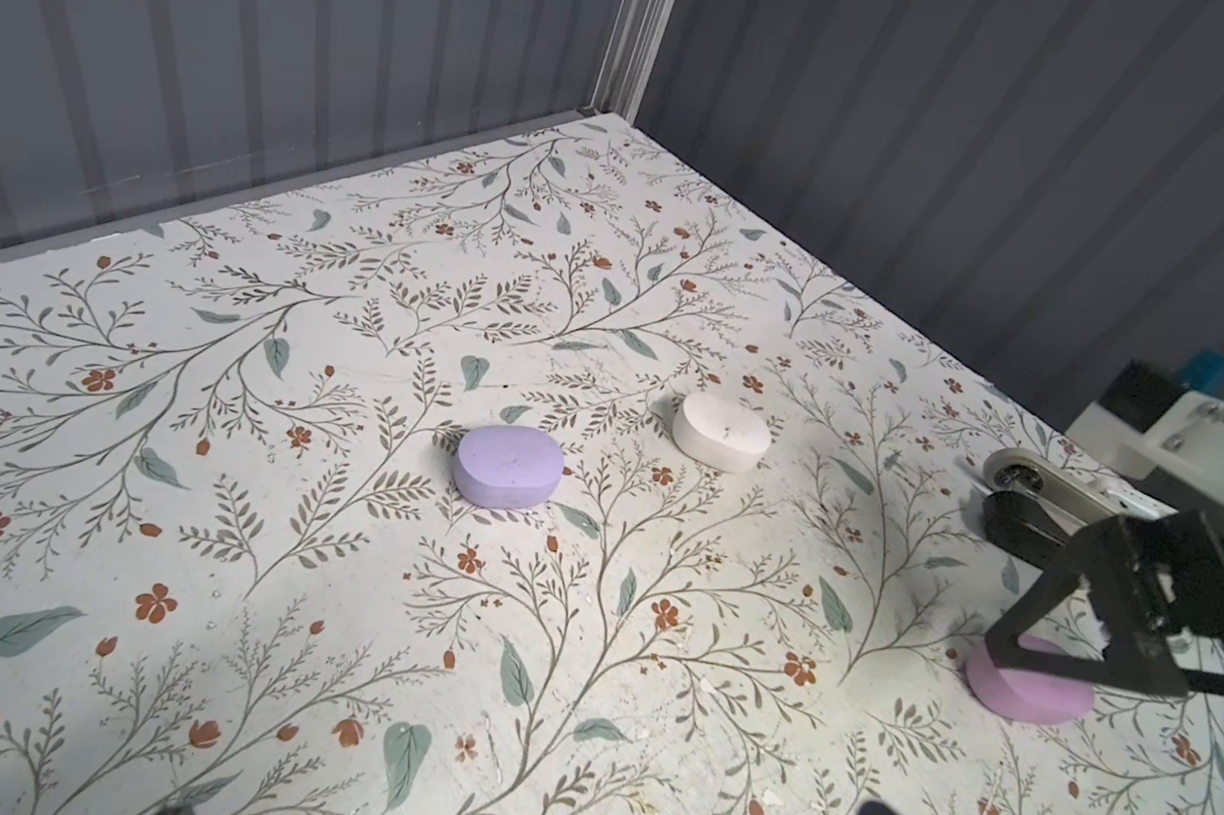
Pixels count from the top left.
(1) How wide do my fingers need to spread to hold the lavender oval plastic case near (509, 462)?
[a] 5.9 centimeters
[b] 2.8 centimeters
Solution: a
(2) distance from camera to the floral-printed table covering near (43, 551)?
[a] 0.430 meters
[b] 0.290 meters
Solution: b
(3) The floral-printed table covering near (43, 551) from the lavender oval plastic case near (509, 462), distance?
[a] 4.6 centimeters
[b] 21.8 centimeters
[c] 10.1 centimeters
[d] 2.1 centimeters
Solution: b
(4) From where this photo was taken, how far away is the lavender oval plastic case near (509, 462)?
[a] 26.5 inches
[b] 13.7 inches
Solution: b
